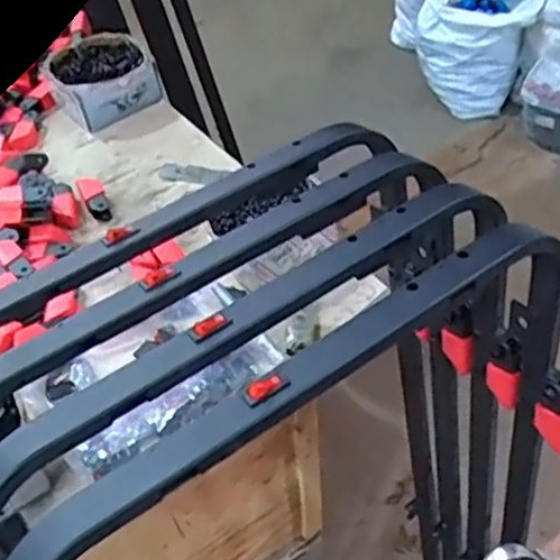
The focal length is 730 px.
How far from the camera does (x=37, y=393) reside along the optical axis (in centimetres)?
82.0

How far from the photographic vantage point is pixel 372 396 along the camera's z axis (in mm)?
1695

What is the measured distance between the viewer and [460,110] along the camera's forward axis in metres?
2.696

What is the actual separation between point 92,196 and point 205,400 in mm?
422

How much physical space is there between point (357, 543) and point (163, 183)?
32.59 inches

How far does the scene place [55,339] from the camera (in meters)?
0.525

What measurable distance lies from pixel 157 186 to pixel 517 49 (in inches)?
72.15

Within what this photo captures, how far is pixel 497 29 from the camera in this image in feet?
8.213

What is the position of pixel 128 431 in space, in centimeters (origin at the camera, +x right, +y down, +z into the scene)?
(-15.9, 15.9, 76.6)

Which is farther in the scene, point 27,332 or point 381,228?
point 27,332

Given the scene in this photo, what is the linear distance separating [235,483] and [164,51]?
90.3cm

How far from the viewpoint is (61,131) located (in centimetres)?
124.8

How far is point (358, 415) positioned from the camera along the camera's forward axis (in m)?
1.658

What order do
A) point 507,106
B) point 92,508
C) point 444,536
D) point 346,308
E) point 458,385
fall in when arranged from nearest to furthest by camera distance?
point 92,508, point 458,385, point 346,308, point 444,536, point 507,106

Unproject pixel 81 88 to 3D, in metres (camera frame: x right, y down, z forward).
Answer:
(-0.318, -0.307, 1.188)

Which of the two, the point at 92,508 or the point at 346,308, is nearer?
the point at 92,508

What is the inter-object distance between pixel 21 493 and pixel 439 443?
1.634 ft

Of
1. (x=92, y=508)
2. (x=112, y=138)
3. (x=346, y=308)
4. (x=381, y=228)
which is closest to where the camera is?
(x=92, y=508)

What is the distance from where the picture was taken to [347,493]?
154.1cm

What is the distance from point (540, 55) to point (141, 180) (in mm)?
1806

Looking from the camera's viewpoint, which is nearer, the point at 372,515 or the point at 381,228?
the point at 381,228

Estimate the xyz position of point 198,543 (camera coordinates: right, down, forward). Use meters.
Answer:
(-0.127, 0.408, 1.121)

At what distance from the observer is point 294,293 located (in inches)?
20.85
